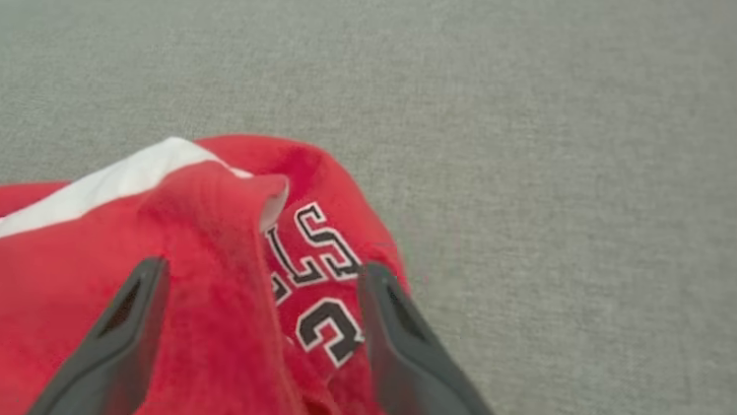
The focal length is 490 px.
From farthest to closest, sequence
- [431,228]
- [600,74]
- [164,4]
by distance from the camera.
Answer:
1. [164,4]
2. [600,74]
3. [431,228]

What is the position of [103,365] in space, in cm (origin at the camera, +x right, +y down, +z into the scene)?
(-4.2, 2.5, 7.0)

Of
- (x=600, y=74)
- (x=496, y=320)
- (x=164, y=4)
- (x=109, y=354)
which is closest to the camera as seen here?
(x=109, y=354)

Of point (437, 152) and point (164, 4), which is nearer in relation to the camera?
point (437, 152)

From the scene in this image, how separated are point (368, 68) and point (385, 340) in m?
0.189

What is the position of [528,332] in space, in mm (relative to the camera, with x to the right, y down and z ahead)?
(52, 41, 168)

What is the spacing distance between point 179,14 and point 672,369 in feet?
1.006

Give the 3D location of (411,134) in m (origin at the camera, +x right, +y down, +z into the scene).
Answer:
(0.017, -0.031, 0.221)

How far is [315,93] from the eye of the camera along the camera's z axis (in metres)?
0.240

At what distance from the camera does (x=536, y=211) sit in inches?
7.70

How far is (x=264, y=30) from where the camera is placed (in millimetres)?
279

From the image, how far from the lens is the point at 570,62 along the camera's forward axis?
24.6 cm

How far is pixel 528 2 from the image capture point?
279 millimetres

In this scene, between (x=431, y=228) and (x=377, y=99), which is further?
(x=377, y=99)

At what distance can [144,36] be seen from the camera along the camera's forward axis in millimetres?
286

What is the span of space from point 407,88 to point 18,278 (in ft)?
0.598

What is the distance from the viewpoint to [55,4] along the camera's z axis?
33.4 cm

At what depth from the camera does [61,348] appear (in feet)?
0.409

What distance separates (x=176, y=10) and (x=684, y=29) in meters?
0.275

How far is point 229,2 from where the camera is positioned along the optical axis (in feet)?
0.999

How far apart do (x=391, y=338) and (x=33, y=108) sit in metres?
0.267

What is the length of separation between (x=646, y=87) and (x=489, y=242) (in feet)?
0.351

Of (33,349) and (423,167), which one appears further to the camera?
(423,167)
